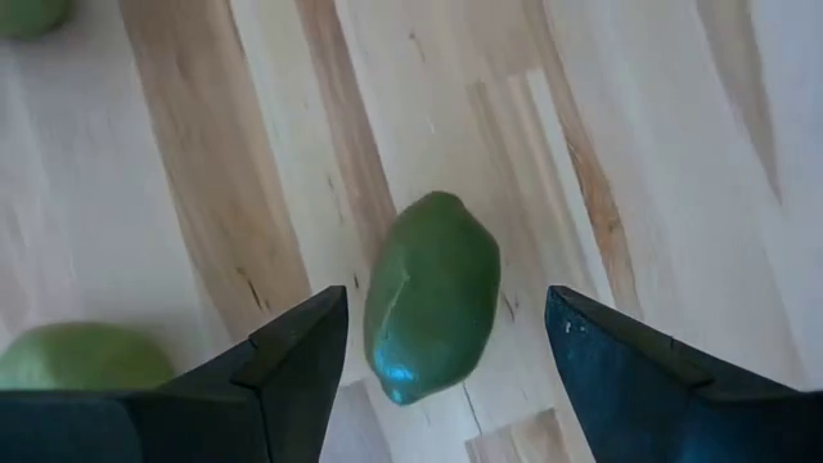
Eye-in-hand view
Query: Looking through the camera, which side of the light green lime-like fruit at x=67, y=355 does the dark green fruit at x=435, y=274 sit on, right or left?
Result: right
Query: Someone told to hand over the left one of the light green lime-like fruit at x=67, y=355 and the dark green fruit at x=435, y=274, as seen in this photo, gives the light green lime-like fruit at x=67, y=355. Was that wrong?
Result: no
